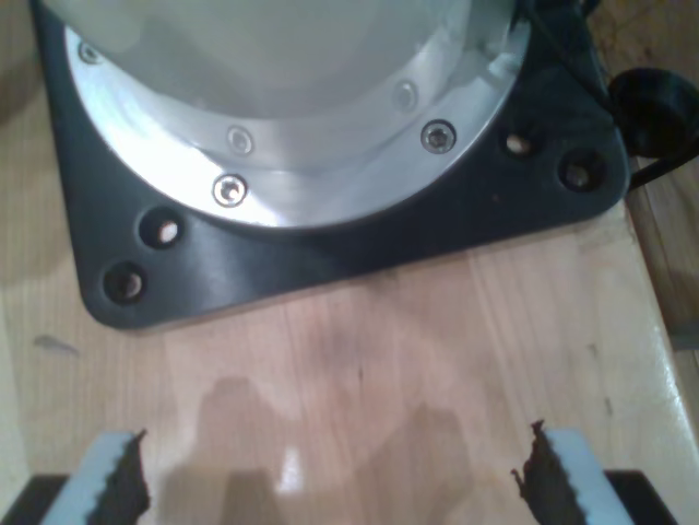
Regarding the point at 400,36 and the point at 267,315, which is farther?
the point at 267,315

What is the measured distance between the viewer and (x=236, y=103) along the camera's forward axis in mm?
133

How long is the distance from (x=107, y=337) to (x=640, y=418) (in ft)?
0.455

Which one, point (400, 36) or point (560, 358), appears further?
point (560, 358)

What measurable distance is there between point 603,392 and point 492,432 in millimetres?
29

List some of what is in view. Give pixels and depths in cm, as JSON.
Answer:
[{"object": "black knob", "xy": [655, 109], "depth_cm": 16.8}, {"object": "black base plate", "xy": [329, 234], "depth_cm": 17.4}]

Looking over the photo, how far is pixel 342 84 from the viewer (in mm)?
135

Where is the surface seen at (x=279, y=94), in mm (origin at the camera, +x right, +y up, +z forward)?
(-14, 34, 131)

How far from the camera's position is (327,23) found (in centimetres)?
11.2

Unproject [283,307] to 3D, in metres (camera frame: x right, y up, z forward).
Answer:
(-0.018, -0.011, 0.177)

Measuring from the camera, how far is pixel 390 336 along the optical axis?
0.173m

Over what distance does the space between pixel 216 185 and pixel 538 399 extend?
97 millimetres

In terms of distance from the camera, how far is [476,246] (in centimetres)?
17.1

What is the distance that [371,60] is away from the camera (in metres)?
0.131

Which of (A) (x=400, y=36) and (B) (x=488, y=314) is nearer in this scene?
(A) (x=400, y=36)

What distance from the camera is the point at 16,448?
179 mm

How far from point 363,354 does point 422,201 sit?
0.043 meters

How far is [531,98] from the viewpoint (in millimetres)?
174
